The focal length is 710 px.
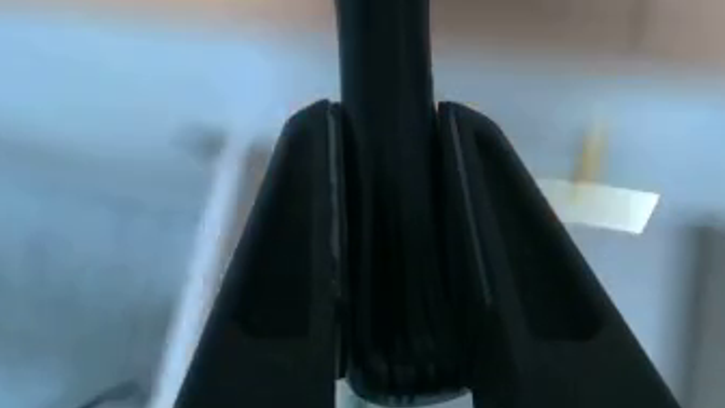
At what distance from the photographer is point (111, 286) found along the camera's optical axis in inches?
42.93

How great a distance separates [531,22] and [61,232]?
107.0cm

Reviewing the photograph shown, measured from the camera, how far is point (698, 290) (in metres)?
0.551

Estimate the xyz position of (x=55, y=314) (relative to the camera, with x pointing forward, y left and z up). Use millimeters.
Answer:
(1107, 488, -173)

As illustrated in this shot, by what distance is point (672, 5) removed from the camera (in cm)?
18.5

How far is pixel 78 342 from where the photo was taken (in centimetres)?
109.6

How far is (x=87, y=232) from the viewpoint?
1.105m

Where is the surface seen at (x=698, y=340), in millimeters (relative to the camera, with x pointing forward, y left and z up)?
(545, -252, -101)

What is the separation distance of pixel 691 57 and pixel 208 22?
5.37 inches

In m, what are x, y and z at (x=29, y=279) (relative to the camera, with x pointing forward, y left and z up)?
(1.120, 0.538, -0.121)

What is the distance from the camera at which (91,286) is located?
1096 millimetres

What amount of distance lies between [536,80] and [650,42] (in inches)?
1.22

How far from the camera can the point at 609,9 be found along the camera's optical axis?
0.617 ft

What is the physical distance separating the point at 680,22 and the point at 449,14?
0.199 ft

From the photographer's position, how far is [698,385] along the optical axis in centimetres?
52.9

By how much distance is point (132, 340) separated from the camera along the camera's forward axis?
3.531 feet
